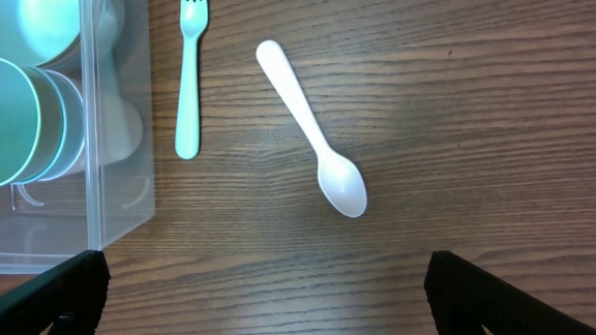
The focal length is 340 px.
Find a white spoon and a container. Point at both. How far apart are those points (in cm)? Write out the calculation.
White spoon: at (339, 176), depth ≈ 26.6 cm
Container: at (42, 220), depth ≈ 32.9 cm
Gap across the image ≈ 28.2 cm
Depth gap = 32.9 - 26.6 = 6.3 cm
Straight-line distance = √(gap across the image² + depth gap²) = √(28.2² + 6.3²) = 28.9 cm
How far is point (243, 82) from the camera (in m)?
0.29
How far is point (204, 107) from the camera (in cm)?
29.7
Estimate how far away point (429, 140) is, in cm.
26.2
